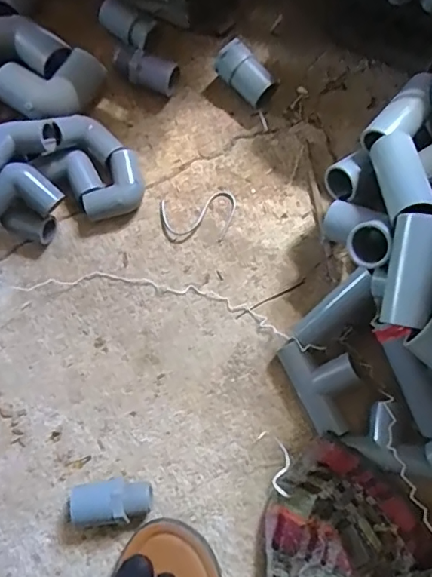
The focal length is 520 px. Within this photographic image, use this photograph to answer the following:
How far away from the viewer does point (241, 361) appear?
47.3cm

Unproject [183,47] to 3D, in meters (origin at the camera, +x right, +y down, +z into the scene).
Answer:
(-0.034, -0.250, 0.534)

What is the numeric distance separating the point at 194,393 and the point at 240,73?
30.7 cm

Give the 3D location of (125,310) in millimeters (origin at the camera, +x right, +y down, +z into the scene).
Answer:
(-84, 20, 485)

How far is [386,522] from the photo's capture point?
1.399 ft

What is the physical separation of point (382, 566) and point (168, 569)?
177 millimetres

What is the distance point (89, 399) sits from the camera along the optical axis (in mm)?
472

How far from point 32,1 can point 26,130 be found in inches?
7.21

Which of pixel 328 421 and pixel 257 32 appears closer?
pixel 328 421

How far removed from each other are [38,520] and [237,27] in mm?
512

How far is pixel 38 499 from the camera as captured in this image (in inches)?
18.10

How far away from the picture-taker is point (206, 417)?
0.466 m

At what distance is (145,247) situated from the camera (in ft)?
1.625

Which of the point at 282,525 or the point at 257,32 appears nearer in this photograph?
the point at 282,525

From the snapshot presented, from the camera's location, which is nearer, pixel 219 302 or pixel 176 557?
pixel 176 557

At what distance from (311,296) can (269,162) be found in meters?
0.139

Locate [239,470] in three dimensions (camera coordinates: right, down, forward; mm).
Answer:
(21, 160, 457)

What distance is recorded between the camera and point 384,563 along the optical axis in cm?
43.1

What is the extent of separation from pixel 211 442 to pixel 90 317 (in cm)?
15.9

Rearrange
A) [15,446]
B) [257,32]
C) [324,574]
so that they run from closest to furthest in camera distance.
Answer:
1. [324,574]
2. [15,446]
3. [257,32]

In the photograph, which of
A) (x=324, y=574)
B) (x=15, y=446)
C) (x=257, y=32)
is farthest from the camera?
(x=257, y=32)

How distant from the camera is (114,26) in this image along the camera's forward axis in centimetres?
52.3

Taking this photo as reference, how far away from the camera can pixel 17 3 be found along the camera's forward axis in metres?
0.540
